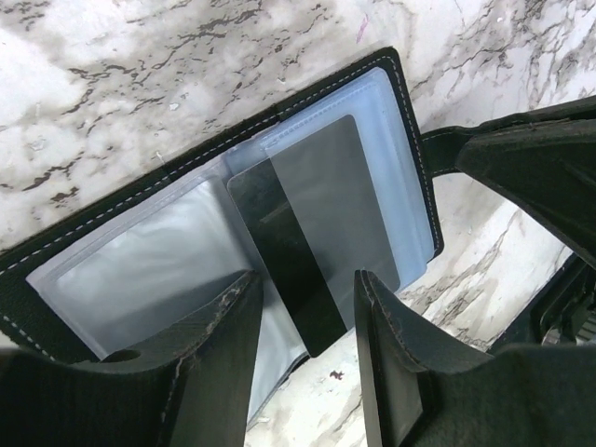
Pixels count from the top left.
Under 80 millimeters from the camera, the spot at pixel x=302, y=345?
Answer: nope
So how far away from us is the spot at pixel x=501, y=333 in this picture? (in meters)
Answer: roughly 0.281 meters
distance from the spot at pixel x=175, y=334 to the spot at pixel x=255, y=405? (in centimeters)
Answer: roughly 9.6 centimeters
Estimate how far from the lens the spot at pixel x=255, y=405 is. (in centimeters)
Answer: roughly 16.9 centimeters
